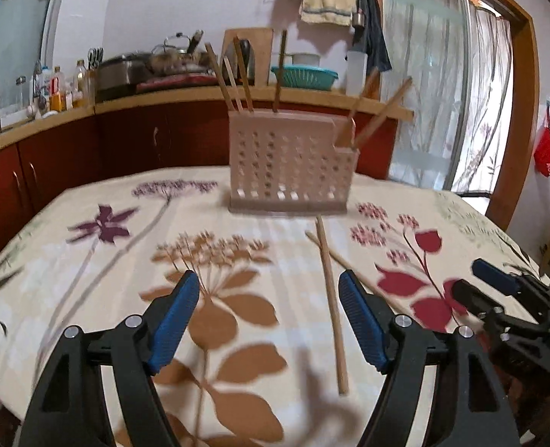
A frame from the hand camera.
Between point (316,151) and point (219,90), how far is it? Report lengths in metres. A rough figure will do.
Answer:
0.46
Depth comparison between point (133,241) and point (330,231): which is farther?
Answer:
point (330,231)
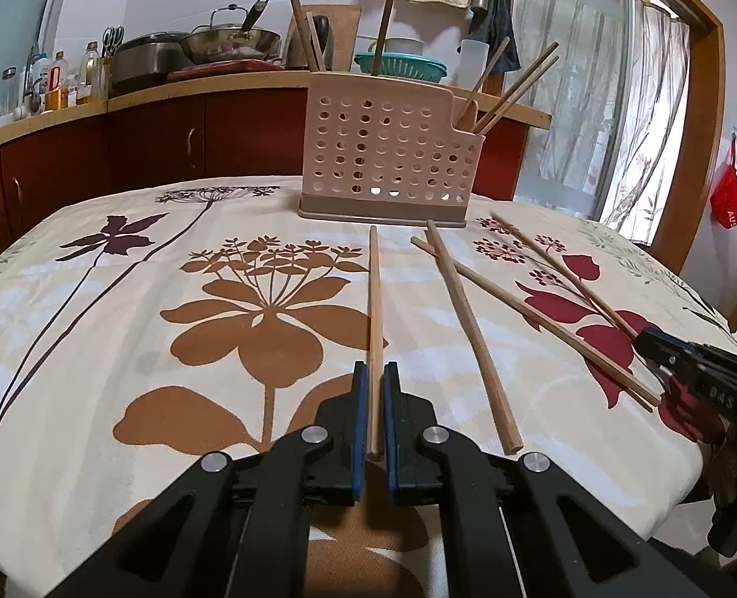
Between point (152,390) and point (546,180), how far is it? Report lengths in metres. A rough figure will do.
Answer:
1.69
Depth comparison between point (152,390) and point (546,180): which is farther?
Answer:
point (546,180)
